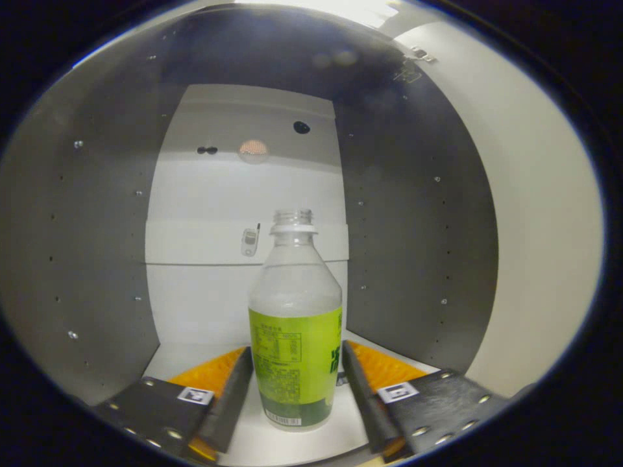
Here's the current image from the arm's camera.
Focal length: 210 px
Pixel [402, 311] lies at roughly 10.1 inches from the camera.
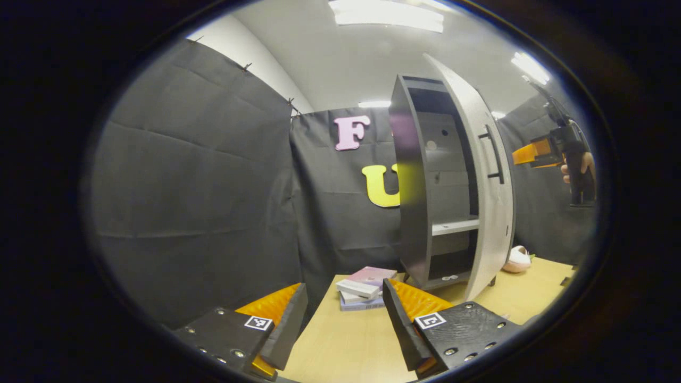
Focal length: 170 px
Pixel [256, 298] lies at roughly 25.2 inches from the camera.
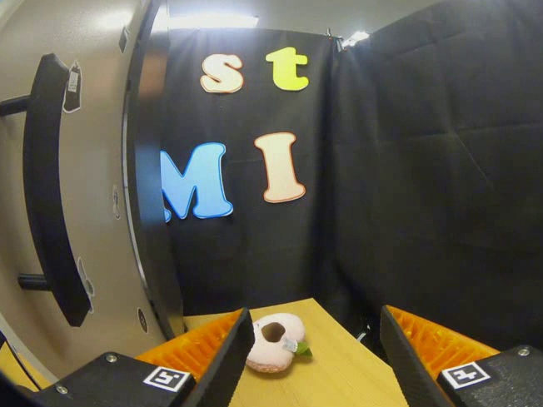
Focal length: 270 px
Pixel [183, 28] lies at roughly 36.0 inches from the camera.
